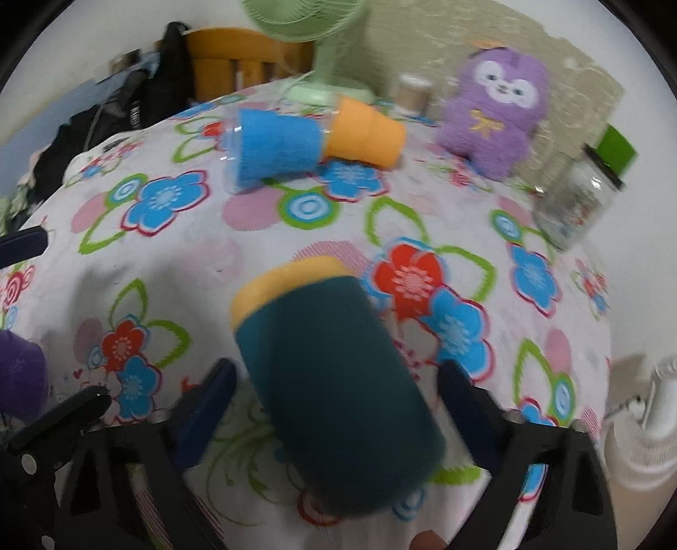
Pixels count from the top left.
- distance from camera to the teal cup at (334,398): 85 mm
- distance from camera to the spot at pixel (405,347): 157 mm
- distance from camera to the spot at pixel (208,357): 135 mm
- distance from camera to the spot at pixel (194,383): 127 mm
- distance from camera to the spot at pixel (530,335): 177 mm
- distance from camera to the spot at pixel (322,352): 92 mm
